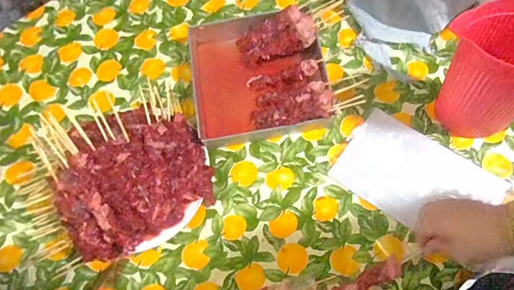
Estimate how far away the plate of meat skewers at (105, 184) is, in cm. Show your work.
Opposite edges: (24, 204), (206, 149)
Real span ≈ 30.1 cm
Span in pixels = √((206 - 24)² + (204 - 149)²) = 190 px
Focal length ≈ 390 px
Depth = focal length · real span / span in pixels = 390 · 30.1 / 190 = 61.8 cm
